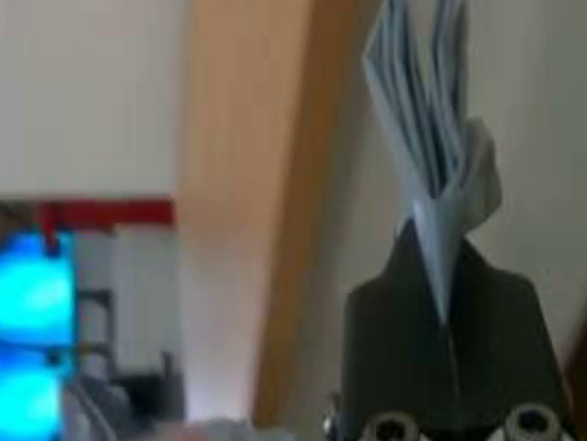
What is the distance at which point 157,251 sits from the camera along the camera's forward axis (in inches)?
41.35

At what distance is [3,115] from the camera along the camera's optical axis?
2.037 ft

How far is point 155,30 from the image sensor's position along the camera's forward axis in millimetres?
605

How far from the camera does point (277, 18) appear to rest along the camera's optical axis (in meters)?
0.240

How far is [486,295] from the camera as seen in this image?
13.5 centimetres

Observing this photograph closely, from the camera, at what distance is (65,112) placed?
63.2cm

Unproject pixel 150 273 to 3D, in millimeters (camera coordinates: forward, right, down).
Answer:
(1055, -201, 56)

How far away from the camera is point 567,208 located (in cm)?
29.3

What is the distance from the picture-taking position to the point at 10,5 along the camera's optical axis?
0.572 metres

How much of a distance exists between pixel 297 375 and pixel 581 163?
13.4cm

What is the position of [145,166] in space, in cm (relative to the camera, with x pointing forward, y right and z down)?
(67.7, -13.4, -3.8)

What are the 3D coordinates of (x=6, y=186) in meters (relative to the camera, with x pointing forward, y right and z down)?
(0.666, -0.252, -0.023)

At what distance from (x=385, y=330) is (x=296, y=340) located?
15.7 cm

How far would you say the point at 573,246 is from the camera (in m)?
0.308

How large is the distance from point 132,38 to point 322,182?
407 millimetres
